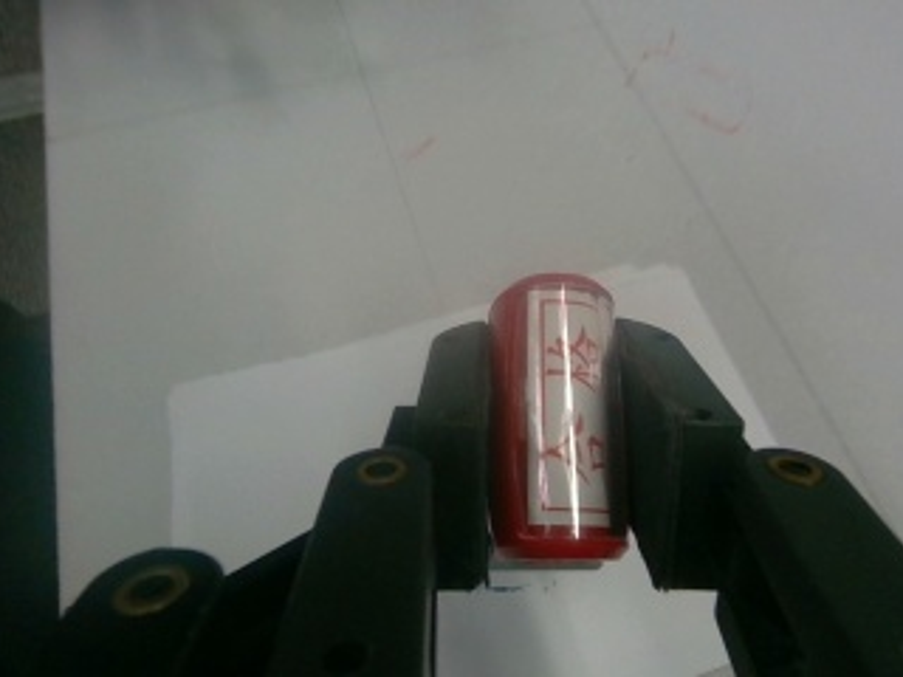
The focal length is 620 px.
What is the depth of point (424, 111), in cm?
21.1
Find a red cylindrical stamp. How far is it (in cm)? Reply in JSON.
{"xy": [557, 500], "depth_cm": 8.3}
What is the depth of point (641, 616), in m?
0.144
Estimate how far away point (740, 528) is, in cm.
7.0
